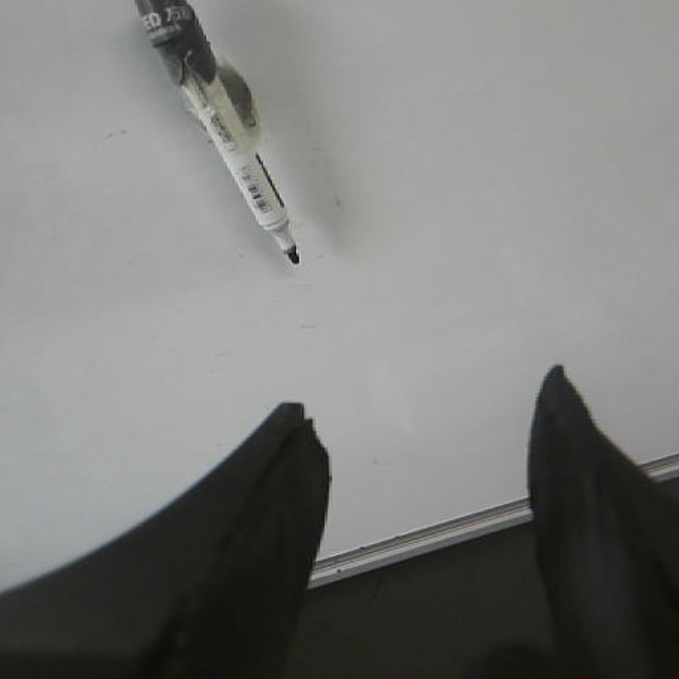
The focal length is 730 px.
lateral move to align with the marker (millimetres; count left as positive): 84
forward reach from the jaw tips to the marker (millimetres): 225
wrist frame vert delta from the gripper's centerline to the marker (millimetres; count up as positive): 39
